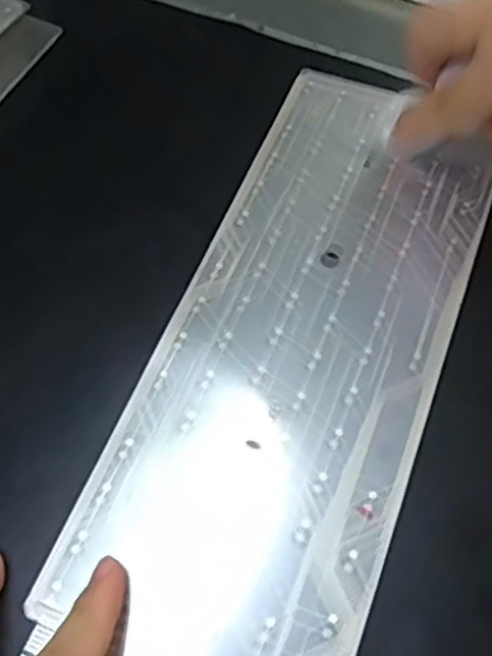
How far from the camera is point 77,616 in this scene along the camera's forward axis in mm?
235

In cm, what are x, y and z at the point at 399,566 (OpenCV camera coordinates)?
(5.4, 8.4, 25.5)

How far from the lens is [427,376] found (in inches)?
11.41

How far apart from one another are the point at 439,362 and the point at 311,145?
126mm

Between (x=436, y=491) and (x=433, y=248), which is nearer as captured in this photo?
(x=436, y=491)

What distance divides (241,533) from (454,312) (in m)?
0.128

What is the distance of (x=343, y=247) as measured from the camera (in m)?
0.322

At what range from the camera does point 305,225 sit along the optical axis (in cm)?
32.7

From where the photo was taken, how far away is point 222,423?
0.284 metres

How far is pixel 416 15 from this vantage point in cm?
29.5

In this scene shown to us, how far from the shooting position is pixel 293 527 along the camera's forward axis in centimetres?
26.3

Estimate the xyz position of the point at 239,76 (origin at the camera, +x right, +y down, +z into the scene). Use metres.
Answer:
(-0.003, -0.131, 0.377)

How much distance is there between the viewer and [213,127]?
356 mm

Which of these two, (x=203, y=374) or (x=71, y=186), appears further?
(x=71, y=186)

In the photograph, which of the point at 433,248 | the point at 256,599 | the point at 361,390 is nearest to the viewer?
the point at 256,599

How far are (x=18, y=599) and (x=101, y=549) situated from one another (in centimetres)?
3.1

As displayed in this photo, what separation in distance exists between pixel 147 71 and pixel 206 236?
0.372 feet

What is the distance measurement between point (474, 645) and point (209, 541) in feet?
0.315

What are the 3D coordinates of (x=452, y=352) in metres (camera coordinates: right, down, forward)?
(0.086, 0.010, 0.297)

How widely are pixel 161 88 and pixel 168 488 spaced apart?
210 mm

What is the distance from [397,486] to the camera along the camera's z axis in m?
0.269

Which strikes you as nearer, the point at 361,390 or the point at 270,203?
the point at 361,390

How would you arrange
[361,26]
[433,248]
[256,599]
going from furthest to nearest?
[361,26] > [433,248] > [256,599]
